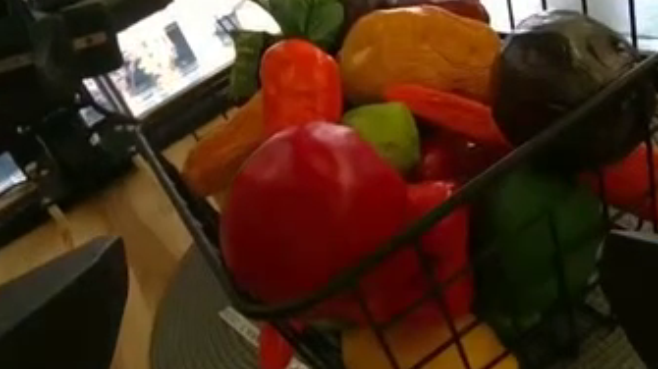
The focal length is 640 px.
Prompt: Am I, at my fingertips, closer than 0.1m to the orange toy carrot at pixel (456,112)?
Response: No

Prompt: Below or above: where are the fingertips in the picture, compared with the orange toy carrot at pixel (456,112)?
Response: Below

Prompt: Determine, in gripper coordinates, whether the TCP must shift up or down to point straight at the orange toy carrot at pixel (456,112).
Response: Down

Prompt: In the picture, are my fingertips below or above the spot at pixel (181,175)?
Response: Below

